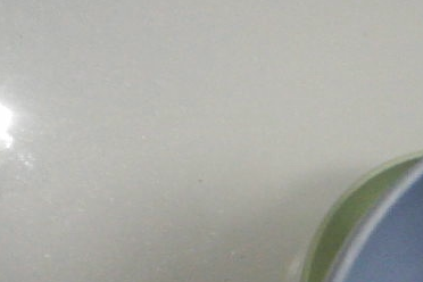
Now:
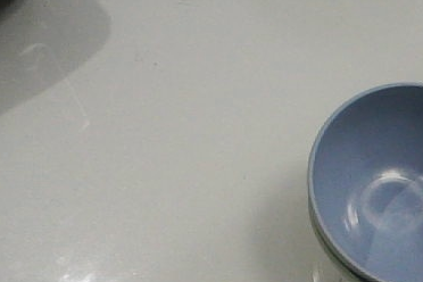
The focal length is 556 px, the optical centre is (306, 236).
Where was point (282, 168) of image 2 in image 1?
[259, 175]
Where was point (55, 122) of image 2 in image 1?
out of view
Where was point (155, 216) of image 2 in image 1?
[59, 227]
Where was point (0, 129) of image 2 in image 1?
out of view
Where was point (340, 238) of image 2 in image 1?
out of view
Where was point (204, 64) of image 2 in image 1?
out of view
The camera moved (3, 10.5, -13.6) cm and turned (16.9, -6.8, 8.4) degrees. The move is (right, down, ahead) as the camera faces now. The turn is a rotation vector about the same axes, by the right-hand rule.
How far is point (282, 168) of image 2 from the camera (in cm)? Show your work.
Same point in image 1: (259, 175)
Lens distortion: small
With the camera's turn undone = (259, 175) rotated by (-16.9, 6.8, -8.4) degrees = (329, 343)
Disparity in y = 343 - 168 = 175 px
Pixels from centre = 343 - 236 = 107 px
Depth = (focal length × move down - pixels from centre × move ahead) / disparity = (556 × 10.5 - 107 × (-13.6)) / 175 = (5838 - (-1455.2)) / 175 = 7293.2 / 175 = 41.7 cm
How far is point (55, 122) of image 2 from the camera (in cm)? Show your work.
Same point in image 1: out of view, so can't triangulate
Estimated depth ≈ 45.0 cm
